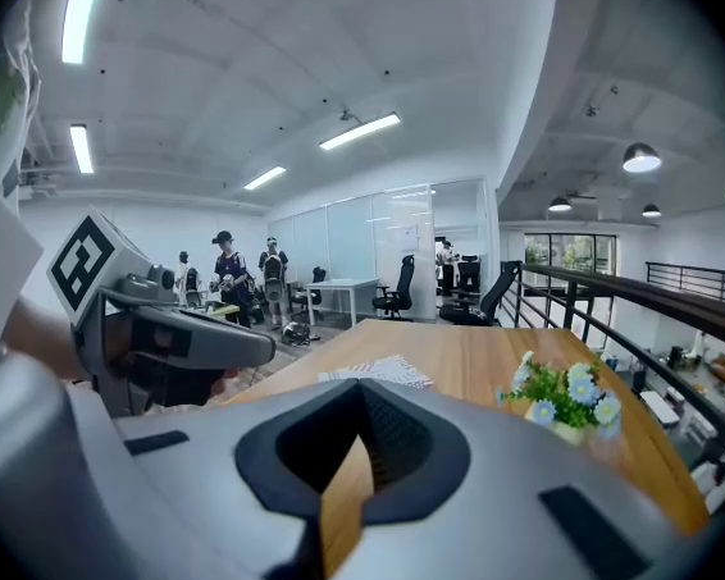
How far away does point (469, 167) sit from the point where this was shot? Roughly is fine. 2.5 meters
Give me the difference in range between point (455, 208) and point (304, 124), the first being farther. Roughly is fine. 1.4 meters
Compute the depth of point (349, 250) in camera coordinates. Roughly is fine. 3.7 meters
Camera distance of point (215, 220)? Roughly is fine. 3.9 meters
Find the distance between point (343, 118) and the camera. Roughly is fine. 1.8 meters
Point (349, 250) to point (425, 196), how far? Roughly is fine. 1.7 meters
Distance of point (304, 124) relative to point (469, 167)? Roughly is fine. 2.9 meters
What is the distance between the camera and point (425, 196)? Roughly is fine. 3.0 meters
